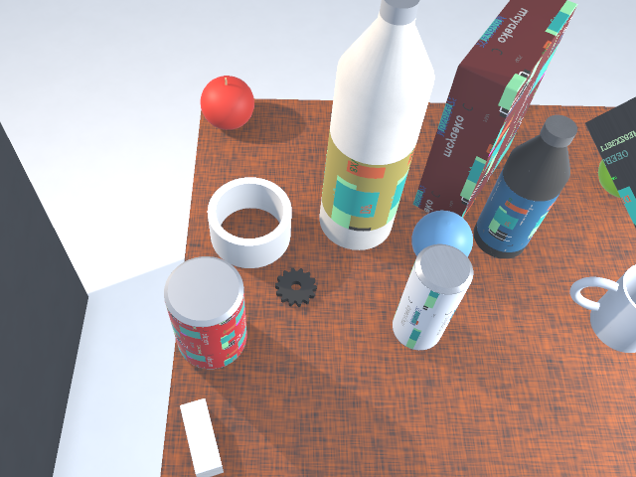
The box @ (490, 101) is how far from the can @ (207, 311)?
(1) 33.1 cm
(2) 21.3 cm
1
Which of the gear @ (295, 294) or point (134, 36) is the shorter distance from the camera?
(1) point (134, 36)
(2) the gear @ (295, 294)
2
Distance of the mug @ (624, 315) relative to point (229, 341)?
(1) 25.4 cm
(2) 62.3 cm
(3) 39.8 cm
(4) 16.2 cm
3
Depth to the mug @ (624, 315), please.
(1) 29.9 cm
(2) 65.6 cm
2
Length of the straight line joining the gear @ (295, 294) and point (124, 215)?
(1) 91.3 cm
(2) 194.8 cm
1
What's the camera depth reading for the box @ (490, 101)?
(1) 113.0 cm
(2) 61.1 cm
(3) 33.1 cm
2
